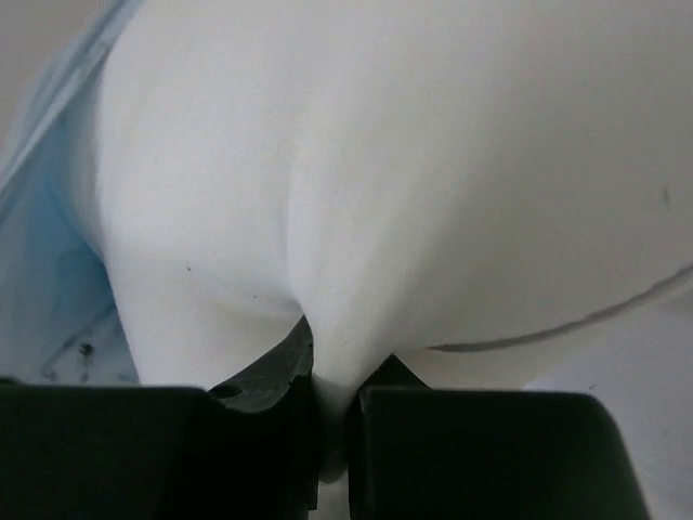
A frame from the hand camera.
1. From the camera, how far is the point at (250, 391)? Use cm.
Roughly 7.4 centimetres.
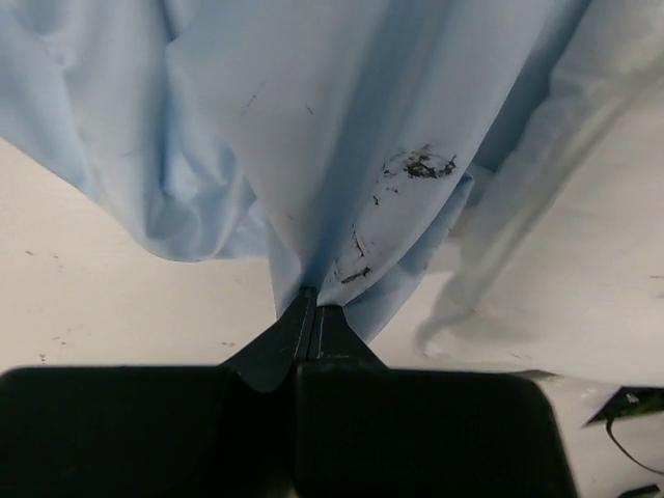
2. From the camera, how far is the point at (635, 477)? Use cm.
Roughly 70.4 centimetres.
